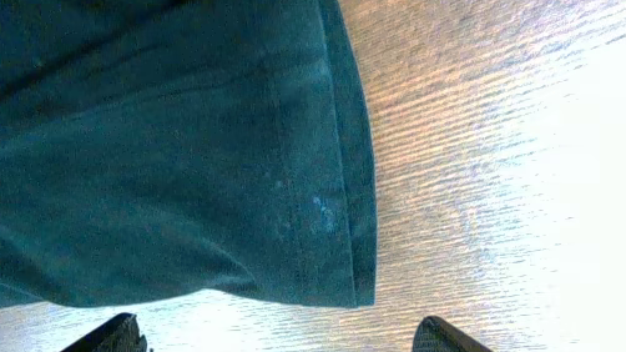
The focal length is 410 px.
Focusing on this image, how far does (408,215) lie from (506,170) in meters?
0.039

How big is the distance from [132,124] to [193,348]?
5.42 inches

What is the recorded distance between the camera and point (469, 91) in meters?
0.144

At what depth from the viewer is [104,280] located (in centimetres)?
21.5

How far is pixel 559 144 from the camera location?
0.145 meters

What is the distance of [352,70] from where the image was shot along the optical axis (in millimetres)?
147

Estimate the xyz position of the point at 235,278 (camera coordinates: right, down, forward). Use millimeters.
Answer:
(-38, 50, 193)

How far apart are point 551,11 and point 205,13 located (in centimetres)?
11.2

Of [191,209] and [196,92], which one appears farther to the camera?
[191,209]

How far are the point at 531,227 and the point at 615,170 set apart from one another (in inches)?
1.26

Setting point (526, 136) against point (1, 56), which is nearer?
point (526, 136)

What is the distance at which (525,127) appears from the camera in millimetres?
145

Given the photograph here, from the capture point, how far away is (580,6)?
0.129m

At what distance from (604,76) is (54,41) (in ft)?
0.664

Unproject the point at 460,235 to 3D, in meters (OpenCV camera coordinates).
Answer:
(0.058, 0.024, 0.166)

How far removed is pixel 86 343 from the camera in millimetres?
71

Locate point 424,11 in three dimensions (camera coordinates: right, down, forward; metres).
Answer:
(0.036, -0.054, 0.137)

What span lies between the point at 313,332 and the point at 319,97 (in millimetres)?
120

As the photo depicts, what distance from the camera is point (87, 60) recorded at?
0.159 metres

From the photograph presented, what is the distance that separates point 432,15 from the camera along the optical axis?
5.39 inches

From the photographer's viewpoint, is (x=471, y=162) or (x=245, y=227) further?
(x=245, y=227)
